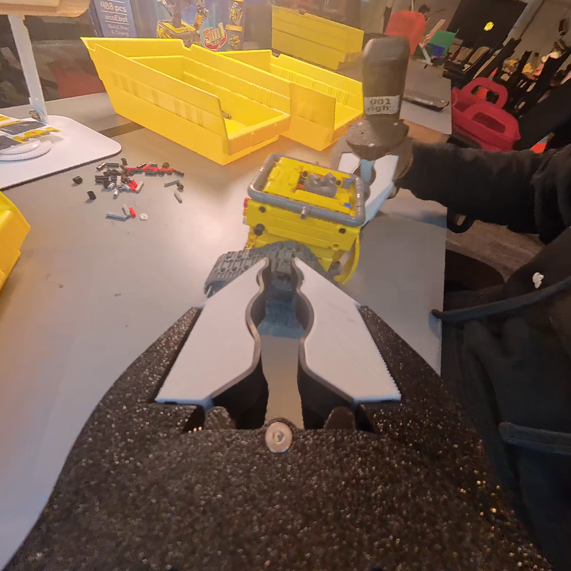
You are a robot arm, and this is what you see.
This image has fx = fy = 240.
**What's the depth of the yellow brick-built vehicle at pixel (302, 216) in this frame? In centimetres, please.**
17.7

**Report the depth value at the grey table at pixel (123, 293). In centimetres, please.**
23.4

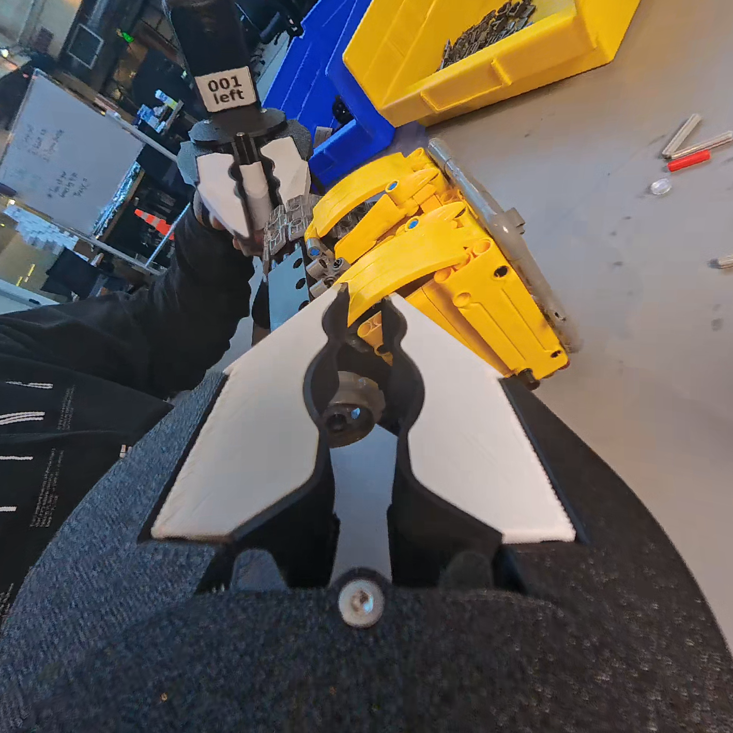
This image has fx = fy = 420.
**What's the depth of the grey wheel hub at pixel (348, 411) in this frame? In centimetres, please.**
15.9

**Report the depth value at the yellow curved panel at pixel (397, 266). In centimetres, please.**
14.1

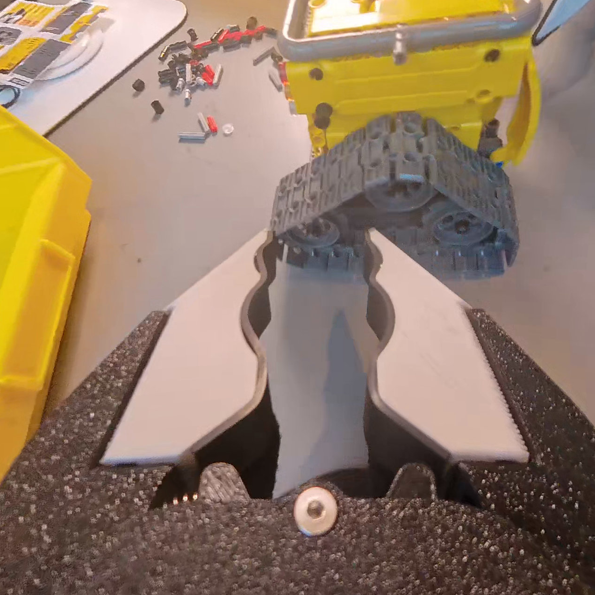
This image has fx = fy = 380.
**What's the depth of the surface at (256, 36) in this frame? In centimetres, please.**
32.5

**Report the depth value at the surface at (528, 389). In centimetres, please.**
7.3

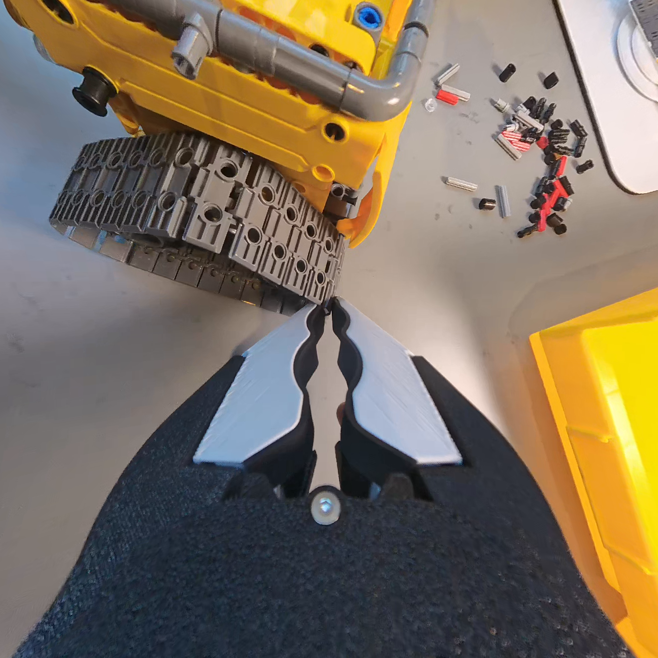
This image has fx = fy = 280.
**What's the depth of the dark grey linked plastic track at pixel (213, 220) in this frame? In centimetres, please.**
8.9

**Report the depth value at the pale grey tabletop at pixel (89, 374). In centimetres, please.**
14.4

